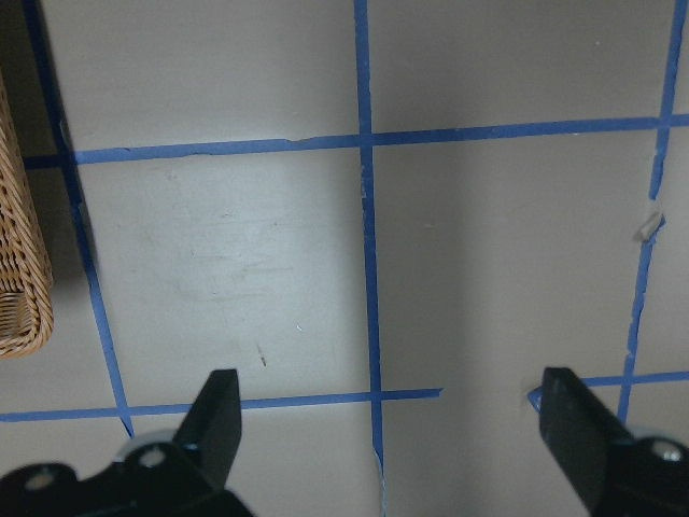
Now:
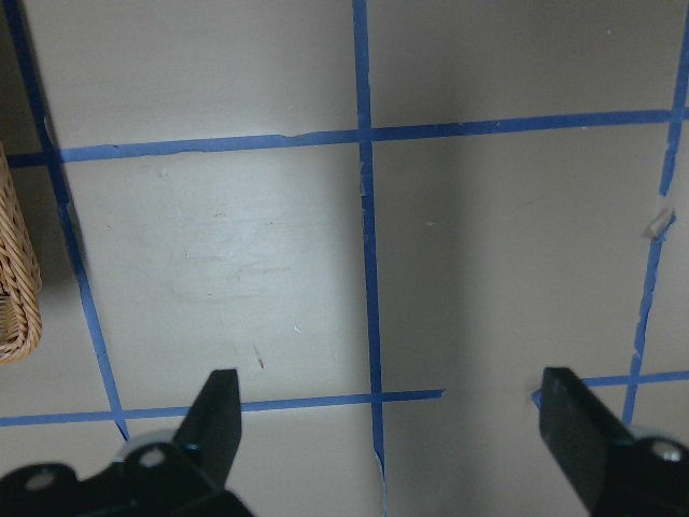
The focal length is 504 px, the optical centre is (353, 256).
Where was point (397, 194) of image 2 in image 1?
[397, 197]
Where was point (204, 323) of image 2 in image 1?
[208, 321]
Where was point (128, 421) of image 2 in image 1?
[133, 418]
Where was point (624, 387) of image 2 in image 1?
[618, 387]
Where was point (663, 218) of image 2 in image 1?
[653, 221]
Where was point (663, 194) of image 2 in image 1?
[653, 198]
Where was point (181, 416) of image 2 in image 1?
[183, 414]
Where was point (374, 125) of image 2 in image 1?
[374, 130]
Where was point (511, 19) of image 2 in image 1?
[505, 31]
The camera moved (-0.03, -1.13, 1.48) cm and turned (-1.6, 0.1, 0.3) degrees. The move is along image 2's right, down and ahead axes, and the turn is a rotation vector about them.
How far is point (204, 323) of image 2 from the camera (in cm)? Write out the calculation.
In image 1: (208, 321)
Lens distortion: small
Corrected for the turn = (208, 321) rotated by (1.6, -0.1, -0.3) degrees = (208, 308)
Parallax in y = 308 - 323 = -15 px
Pixels from centre = 308 - 256 = 52 px
Depth = (focal length · move down - pixels from centre · move ahead) / parallax = (504 · (-1.13) - 52 · 1.48) / (-15) = (-569.52 - 76.96) / (-15) = -646.48 / (-15) = 43.1 cm
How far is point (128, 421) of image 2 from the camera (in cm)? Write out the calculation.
In image 1: (133, 418)
Lens distortion: small
Corrected for the turn = (133, 418) rotated by (1.6, -0.1, -0.3) degrees = (135, 404)
Parallax in y = 404 - 421 = -17 px
Pixels from centre = 404 - 256 = 148 px
Depth = (focal length · move down - pixels from centre · move ahead) / parallax = (504 · (-1.13) - 148 · 1.48) / (-17) = (-569.52 - 219.04) / (-17) = -788.56 / (-17) = 46.4 cm
